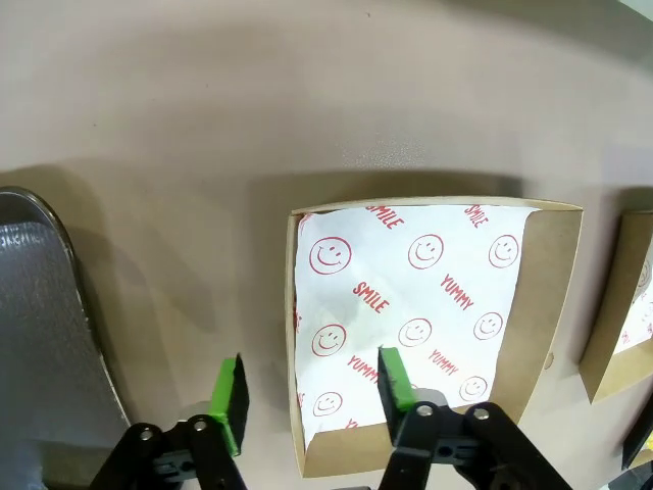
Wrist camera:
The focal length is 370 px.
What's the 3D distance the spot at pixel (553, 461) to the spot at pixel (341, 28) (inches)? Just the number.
16.2
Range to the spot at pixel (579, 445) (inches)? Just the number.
11.1
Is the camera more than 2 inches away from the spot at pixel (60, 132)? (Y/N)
Y
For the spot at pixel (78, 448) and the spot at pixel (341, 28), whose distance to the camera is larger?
spot at pixel (78, 448)
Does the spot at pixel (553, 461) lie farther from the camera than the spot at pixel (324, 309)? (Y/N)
Y
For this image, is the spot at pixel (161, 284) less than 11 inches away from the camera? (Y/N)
Y
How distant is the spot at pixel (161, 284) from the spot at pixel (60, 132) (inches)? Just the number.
3.3
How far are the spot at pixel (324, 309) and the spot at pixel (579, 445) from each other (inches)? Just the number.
13.6
